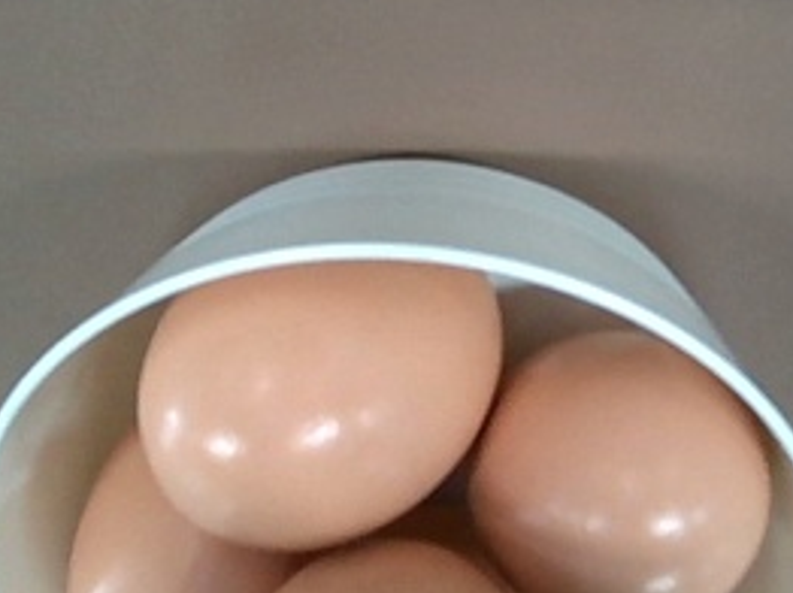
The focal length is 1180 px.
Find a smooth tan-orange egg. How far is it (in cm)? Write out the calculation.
Pixel: (618, 491)
Edge pixels: (493, 415), (752, 559)
Size in the image = √((752 − 493)² + (559 − 415)²) = 296 px
Actual size ≈ 3.9 cm
Distance from the camera = focal length × actual size / size in the image = 1180 × 3.9 / 296 = 15.5 cm
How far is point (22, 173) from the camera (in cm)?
17.9
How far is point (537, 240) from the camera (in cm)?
14.6
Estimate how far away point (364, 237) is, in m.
0.140
